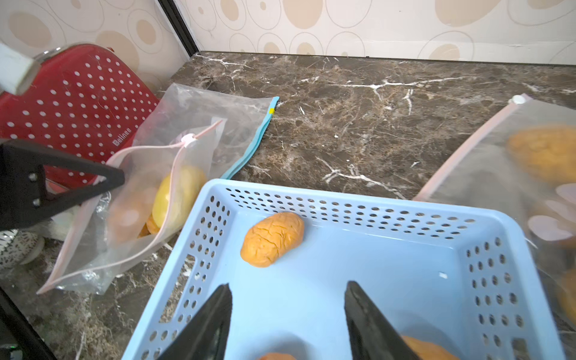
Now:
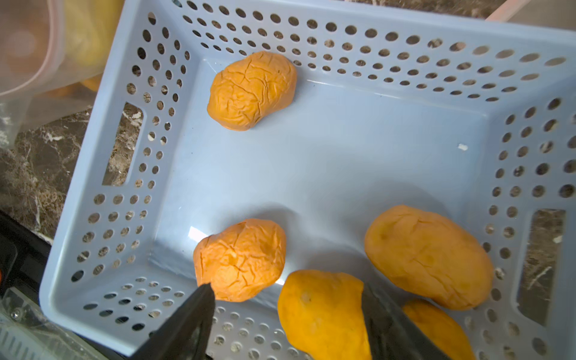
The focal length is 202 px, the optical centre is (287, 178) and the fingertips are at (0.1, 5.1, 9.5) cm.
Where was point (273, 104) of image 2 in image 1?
[288, 248]
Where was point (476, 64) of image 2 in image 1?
[422, 220]
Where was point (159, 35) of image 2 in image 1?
[214, 206]
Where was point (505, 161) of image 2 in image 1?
[477, 289]
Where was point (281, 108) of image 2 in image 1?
[294, 248]
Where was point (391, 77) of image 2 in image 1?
[370, 224]
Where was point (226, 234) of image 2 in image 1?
out of view
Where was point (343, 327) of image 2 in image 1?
out of view
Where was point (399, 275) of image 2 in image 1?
out of view
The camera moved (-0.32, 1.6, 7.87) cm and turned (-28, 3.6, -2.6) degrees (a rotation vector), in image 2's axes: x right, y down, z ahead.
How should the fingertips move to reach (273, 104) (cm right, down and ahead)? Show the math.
Same point in image 1: (288, 248)
Lens distortion: small, but non-square pixels can throw off triangulation
Estimated depth ≈ 18.4 cm
Right of the camera ≈ -1.3 cm
Down from the camera ≈ -6.3 cm
From the fingertips = (right, down, depth) − fingertips = (-1.3, -6.3, 18.4) − (0.1, 5.1, 9.5) = (-1.4, -11.4, 8.9) cm
Between the fingers? no
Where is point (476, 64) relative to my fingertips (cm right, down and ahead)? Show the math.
Same point in image 1: (422, 220)
Lens distortion: small
Without the rotation = (422, 220) rotated by (28, -3.6, 2.6) degrees = (406, 125)
Parallax in x = 406 − 476 = -70 px
Pixels from centre = 406 − 287 = 119 px
Depth = (focal length × move right − pixels from centre × move ahead) ÷ parallax = (202 × (-0.32) − 119 × 7.87) ÷ (-70) = (-64.64 − 936.53) ÷ (-70) = -1001.17 ÷ (-70) = 14.3 cm
Right of the camera ≈ 13.5 cm
Down from the camera ≈ -7.6 cm
From the fingertips = (right, down, depth) − fingertips = (13.5, -7.6, 14.3) − (0.1, 5.1, 9.5) = (13.4, -12.7, 4.8) cm
Between the fingers? no
